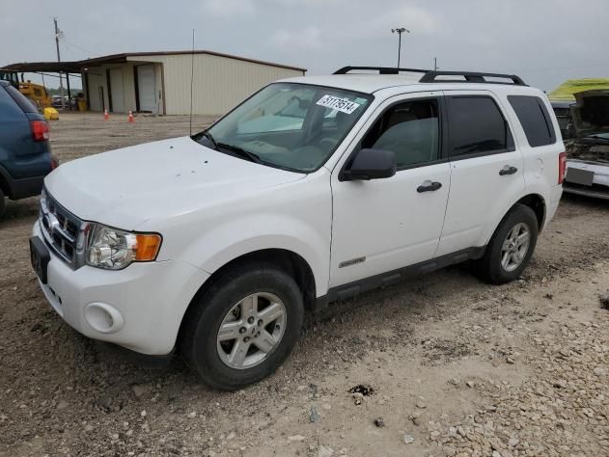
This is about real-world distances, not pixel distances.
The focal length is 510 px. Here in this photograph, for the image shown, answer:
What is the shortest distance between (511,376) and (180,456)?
6.75 feet

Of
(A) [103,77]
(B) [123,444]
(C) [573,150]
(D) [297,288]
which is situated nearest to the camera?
(B) [123,444]

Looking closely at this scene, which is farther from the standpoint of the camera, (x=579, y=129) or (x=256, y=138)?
(x=579, y=129)

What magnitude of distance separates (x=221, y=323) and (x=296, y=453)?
0.76 metres

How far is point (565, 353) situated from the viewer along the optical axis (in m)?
3.56

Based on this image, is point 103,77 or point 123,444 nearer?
point 123,444

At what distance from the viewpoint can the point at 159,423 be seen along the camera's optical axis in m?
2.74

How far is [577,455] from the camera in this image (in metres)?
2.60

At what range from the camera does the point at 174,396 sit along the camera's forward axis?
2.96 metres

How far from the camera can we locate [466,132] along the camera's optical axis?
3990mm

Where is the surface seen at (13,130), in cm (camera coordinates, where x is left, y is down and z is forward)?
(319, -107, 564)

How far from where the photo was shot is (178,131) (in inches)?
757

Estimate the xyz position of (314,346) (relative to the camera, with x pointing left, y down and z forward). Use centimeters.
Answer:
(-7, 82, 355)

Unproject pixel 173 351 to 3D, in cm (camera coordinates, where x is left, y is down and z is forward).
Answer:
(69, 64, 269)

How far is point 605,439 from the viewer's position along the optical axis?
8.90 feet

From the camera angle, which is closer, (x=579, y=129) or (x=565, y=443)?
(x=565, y=443)

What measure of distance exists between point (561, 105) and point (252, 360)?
26.9 ft

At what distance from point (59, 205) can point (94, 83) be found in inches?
1656

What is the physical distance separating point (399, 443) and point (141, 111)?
3502cm

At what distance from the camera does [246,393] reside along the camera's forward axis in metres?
3.01

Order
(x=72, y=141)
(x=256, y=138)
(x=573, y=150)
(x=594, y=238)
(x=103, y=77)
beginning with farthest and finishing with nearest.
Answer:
(x=103, y=77) → (x=72, y=141) → (x=573, y=150) → (x=594, y=238) → (x=256, y=138)

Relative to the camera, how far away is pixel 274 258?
9.96 ft

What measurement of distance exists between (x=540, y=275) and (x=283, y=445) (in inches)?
138
